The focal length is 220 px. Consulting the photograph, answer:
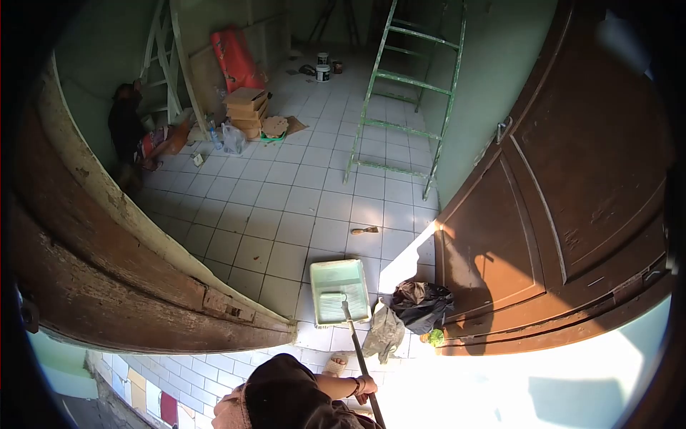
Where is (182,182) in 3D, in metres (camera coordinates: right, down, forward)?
(-1.297, -0.276, 1.393)

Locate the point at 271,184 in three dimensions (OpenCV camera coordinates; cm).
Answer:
(-52.2, -23.1, 149.4)

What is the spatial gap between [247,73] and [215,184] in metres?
1.019

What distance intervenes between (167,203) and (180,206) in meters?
0.168

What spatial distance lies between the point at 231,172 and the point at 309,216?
0.752m

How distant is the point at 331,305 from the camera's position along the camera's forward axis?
1.076m

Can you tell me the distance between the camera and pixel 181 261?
0.666ft

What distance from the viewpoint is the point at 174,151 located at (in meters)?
1.540

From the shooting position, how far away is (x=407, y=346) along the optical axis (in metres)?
1.036

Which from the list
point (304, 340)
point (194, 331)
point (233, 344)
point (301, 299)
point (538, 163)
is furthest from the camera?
point (301, 299)

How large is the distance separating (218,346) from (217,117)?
1916mm

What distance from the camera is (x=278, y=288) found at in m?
1.117

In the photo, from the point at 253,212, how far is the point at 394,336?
114.0 centimetres

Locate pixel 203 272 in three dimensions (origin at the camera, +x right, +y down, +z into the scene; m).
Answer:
(-0.199, 0.078, 0.256)

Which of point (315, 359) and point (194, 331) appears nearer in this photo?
point (194, 331)

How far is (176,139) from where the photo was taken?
4.889 feet

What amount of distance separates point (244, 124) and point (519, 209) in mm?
1885

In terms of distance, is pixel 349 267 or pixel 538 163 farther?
pixel 349 267

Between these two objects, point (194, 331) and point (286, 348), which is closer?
point (194, 331)

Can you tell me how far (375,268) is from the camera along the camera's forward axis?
122.6cm

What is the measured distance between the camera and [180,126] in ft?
4.919

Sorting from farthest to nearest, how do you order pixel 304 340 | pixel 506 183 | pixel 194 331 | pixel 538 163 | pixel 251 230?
pixel 251 230 > pixel 304 340 > pixel 506 183 > pixel 538 163 > pixel 194 331

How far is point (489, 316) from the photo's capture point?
25.65 inches
